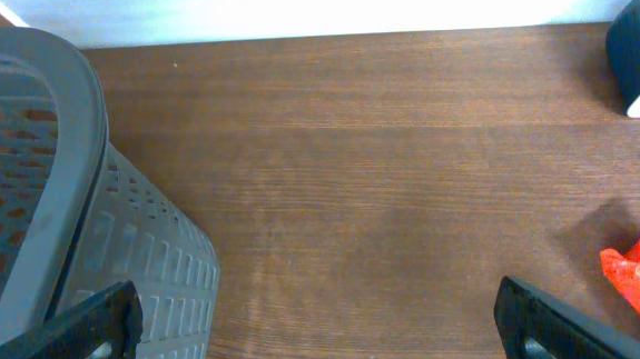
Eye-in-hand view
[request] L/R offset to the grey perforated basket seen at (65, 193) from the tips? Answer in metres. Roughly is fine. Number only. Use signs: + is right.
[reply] -0.10
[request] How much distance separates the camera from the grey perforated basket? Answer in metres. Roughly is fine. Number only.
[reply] 0.14
